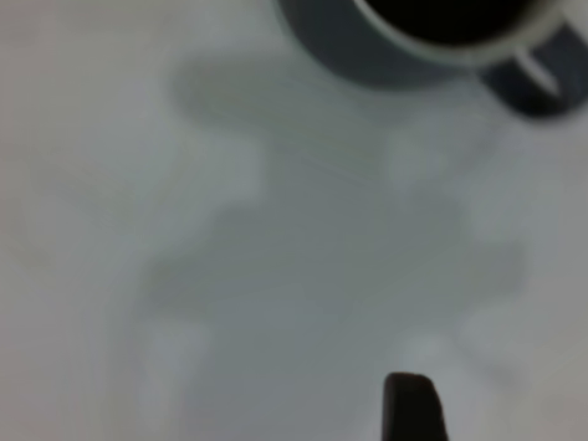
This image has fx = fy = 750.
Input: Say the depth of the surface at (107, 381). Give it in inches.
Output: 12 inches.
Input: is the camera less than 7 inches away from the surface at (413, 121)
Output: Nope.
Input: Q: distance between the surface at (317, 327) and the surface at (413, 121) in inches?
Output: 4 inches.
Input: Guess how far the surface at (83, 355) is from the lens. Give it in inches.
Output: 12 inches.
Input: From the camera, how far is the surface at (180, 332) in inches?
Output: 13 inches.
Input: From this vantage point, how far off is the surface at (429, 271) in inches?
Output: 13 inches.
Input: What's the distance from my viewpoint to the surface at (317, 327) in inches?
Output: 13 inches.
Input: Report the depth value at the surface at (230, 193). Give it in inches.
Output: 13 inches.
